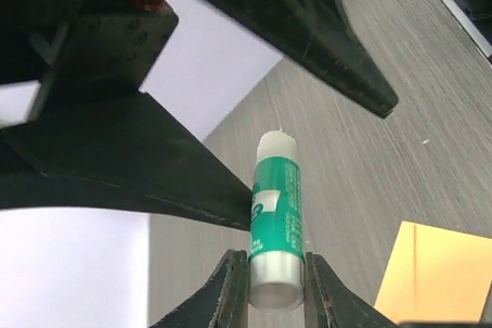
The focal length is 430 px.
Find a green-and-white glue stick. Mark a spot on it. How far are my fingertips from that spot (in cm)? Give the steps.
Where the fingertips would meet: pixel (277, 263), depth: about 14.9 cm
Green-and-white glue stick: pixel (277, 219), depth: about 14.9 cm
Ahead = object depth - fingertip depth = 14.9 - 14.9 = 0.0 cm
Right of the fingertips: about 0.0 cm
Down from the fingertips: about -1.5 cm
Straight-line distance = sqrt(ahead^2 + right^2 + down^2) = sqrt(0.0^2 + 0.0^2 + (-1.5)^2) = 1.5 cm
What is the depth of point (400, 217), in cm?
46.5
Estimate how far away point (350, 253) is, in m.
0.500
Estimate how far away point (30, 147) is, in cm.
12.6
